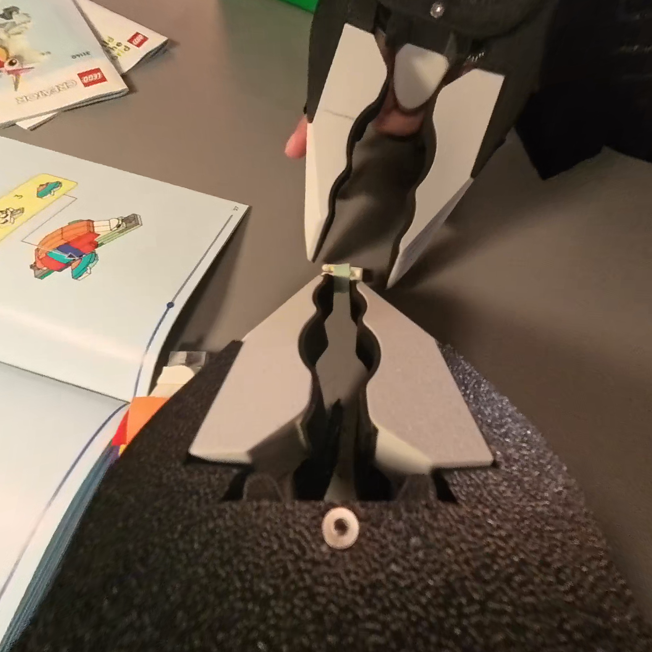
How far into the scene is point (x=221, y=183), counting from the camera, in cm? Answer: 19.3 cm or so.
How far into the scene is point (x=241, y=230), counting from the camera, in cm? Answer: 18.1 cm or so.
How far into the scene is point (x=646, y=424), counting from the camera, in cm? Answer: 15.1 cm or so.
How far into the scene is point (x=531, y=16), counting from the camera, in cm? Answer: 11.8 cm or so.
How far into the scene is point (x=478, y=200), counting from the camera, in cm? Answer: 20.0 cm or so.
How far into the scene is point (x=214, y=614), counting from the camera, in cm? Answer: 4.3 cm or so.
